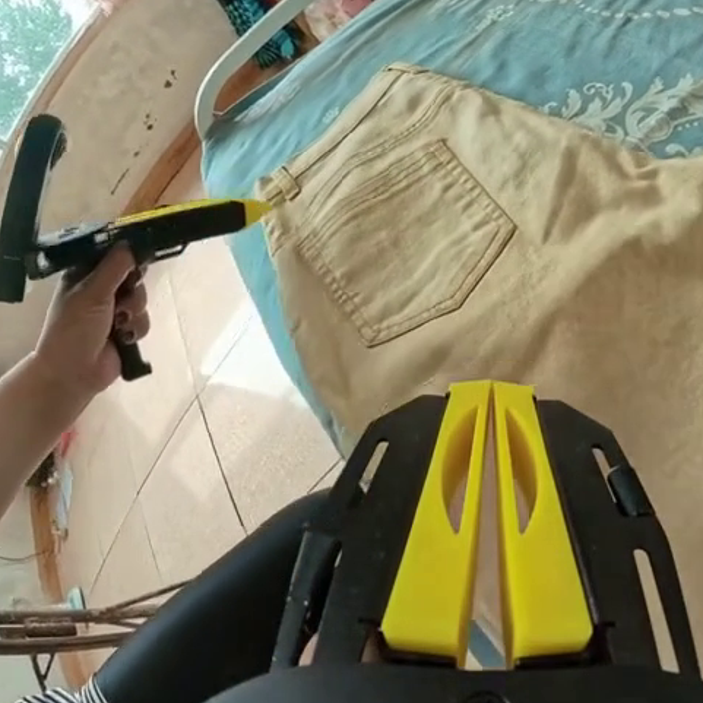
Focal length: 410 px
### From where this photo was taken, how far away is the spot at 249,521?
107.2 cm.

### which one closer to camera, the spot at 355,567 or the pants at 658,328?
The spot at 355,567.

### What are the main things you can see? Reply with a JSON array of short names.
["tan pants", "blue patterned fabric", "yellow and black gripper jaws", "hand-held black and yellow gripper", "person's hand", "tiled floor", "white metal rail"]

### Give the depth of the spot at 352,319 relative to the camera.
27.8 cm.

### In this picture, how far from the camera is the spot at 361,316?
27.6 cm.

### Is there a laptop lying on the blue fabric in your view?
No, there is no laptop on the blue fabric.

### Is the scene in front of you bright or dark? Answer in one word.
Bright

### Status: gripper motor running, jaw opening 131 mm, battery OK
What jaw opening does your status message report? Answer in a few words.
131 mm

